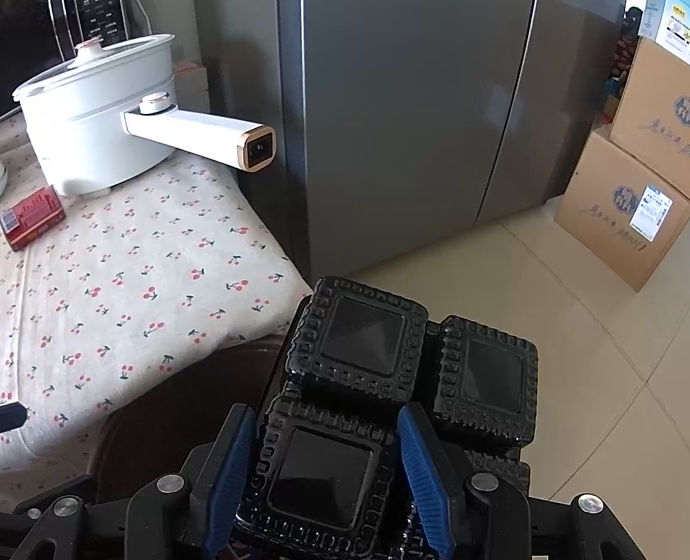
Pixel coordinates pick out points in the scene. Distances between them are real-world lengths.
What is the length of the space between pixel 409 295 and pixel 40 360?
596mm

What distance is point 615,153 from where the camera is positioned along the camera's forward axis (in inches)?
26.72

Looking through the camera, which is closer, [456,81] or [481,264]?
[456,81]

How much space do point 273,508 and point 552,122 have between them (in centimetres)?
88.5

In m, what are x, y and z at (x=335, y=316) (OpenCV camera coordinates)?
(-0.003, 0.014, 0.138)

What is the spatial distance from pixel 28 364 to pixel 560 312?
2.856 feet

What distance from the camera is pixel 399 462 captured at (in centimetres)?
11.0

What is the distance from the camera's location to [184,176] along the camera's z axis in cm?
42.8

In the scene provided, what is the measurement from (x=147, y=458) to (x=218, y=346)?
13.4 centimetres

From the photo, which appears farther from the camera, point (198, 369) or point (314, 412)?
point (198, 369)

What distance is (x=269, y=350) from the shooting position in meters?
0.290

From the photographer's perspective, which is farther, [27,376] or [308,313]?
[27,376]

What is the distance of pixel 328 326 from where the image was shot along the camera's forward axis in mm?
136

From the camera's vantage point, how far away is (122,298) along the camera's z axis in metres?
0.279

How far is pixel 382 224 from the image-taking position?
0.620 m

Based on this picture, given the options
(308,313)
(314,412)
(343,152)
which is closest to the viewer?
(314,412)

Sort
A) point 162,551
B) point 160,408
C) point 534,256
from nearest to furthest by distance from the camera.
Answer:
point 162,551
point 160,408
point 534,256

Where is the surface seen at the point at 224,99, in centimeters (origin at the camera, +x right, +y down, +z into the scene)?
(-24.7, -39.0, 69.2)

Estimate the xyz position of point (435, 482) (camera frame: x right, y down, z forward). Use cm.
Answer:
(2.1, 4.5, 7.3)

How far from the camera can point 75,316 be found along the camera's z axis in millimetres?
262

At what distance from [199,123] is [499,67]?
0.486 metres

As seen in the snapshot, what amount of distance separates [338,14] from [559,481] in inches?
28.39

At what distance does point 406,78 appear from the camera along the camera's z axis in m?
0.440
